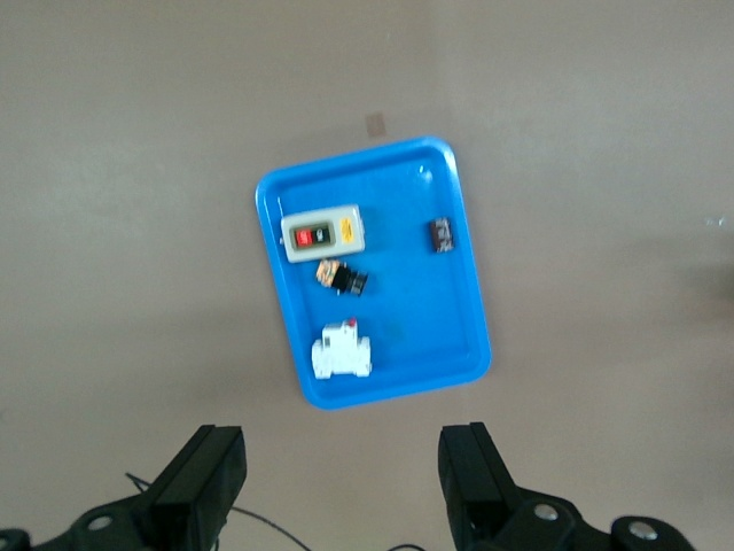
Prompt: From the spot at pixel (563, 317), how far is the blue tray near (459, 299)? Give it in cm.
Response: Just about 15.0 centimeters.

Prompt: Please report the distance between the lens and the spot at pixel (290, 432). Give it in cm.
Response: Close to 65.5 centimeters.

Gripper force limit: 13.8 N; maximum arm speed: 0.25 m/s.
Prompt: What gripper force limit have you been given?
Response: 13.8 N

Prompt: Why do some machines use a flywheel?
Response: A flywheel stores rotational energy and helps keep a machine's speed steady.

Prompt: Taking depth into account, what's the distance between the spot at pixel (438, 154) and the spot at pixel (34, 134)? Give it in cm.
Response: 54.5 centimeters

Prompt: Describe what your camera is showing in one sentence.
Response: Two black gripper fingers point toward a blue tray holding four small electrical-looking parts on a plain beige-grey surface.

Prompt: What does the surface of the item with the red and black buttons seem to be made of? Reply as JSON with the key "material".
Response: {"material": "plastic"}

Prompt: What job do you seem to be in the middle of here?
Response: Picking or sorting small electrical parts

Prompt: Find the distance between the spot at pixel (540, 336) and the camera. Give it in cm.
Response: It's about 62.6 centimeters away.

